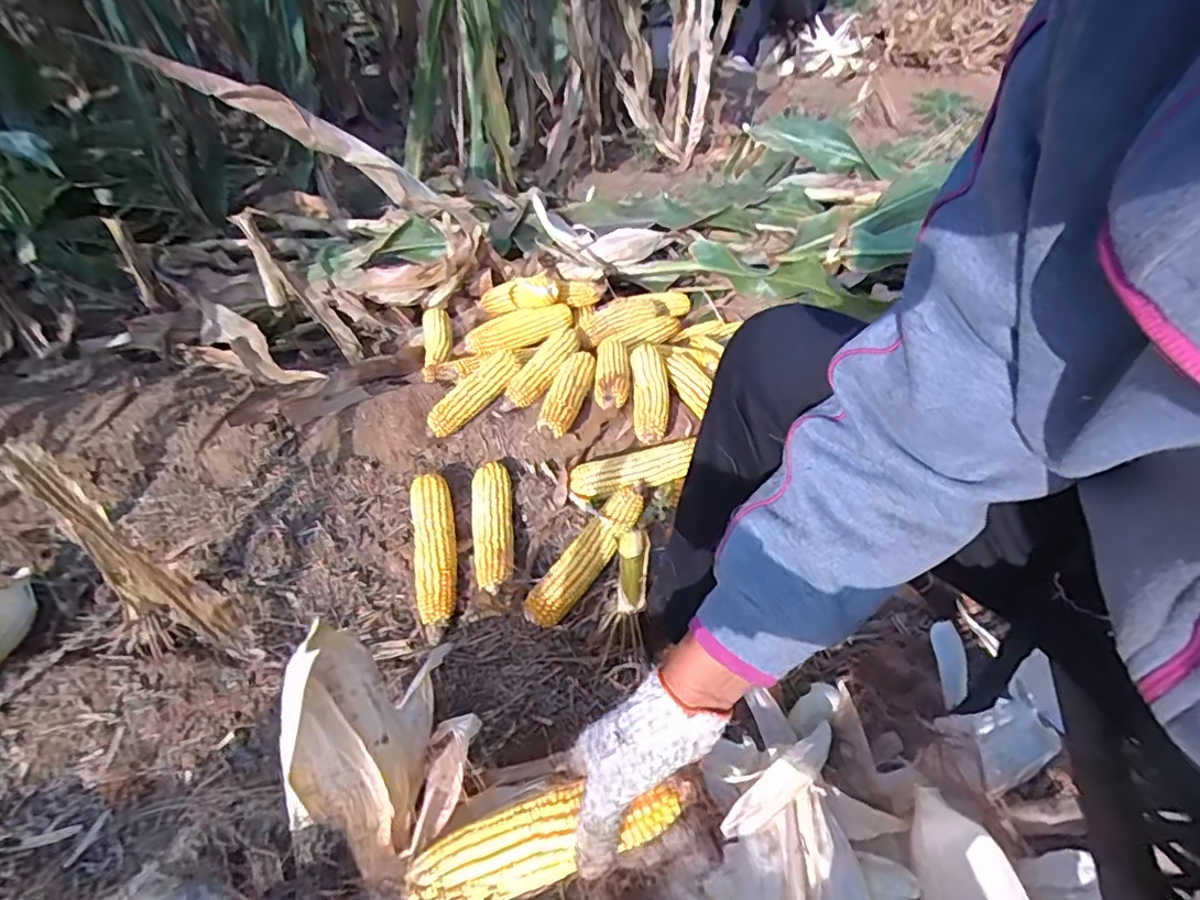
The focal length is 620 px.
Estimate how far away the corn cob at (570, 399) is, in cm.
96.2
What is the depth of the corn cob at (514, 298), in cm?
122.1
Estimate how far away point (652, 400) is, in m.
0.95
